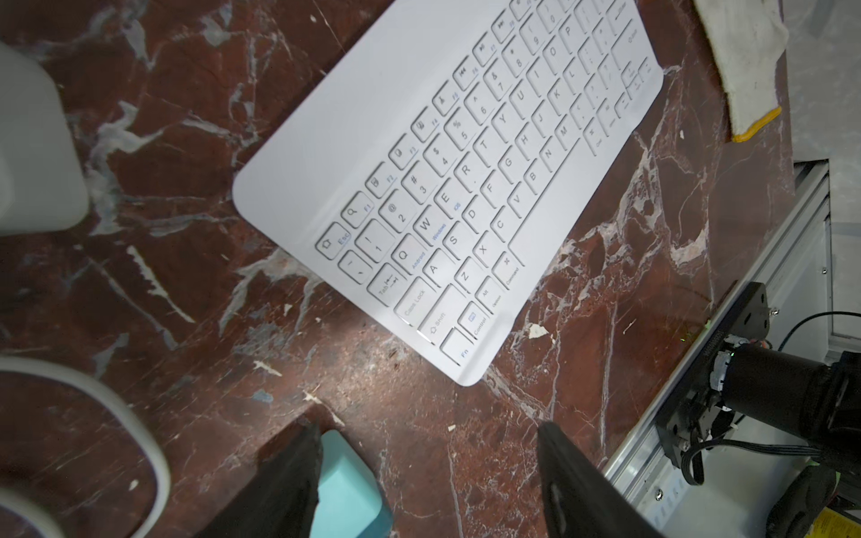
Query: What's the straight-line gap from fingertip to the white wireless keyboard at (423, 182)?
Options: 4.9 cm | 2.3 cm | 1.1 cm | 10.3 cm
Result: 10.3 cm
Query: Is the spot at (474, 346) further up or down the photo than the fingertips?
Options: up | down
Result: up
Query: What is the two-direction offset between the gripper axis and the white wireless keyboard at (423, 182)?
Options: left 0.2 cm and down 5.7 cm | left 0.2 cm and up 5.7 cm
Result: left 0.2 cm and up 5.7 cm
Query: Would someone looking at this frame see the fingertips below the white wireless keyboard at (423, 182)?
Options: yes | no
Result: yes
